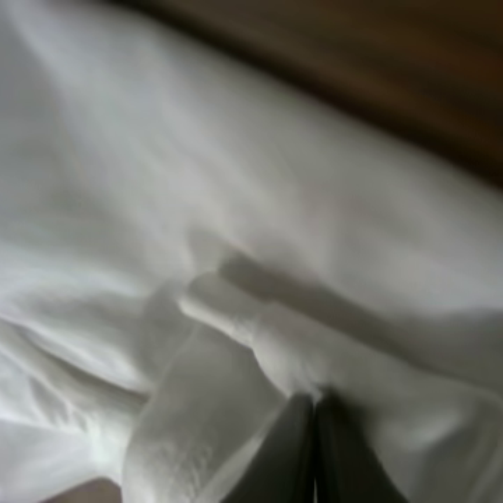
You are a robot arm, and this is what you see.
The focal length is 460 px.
The distance from the fingertips to the white fabric at x=99, y=162 is 8 centimetres.
